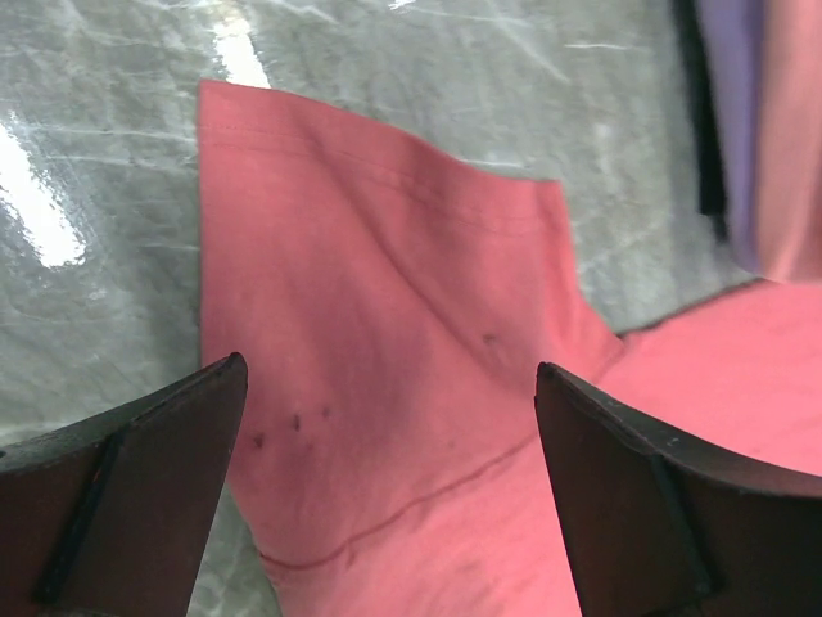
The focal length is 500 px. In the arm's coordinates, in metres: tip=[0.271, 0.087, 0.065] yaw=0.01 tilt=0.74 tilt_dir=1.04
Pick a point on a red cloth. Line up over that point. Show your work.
Red cloth: pixel (389, 283)
Going straight down, the gripper lands at: (333, 321)
Offset right in the picture ≈ 0.024 m
Offset up in the picture ≈ 0.014 m
Picture right, in the arm's axes = (cos(yaw), sin(yaw)) = (cos(0.01), sin(0.01)) = (1.000, 0.010)
Picture up, in the arm's axes = (-sin(yaw), cos(yaw)) = (-0.010, 1.000)
Move = offset right × picture right + offset up × picture up = 0.024 × (1.000, 0.010) + 0.014 × (-0.010, 1.000) = (0.024, 0.014) m
Goal = tip + move = (0.271, 0.087) + (0.024, 0.014) = (0.295, 0.101) m
Length of the move = √(0.024² + 0.014²) = 0.028 m
Lined up before the move (within 0.02 m)? 0.028 ≥ 0.02, so no
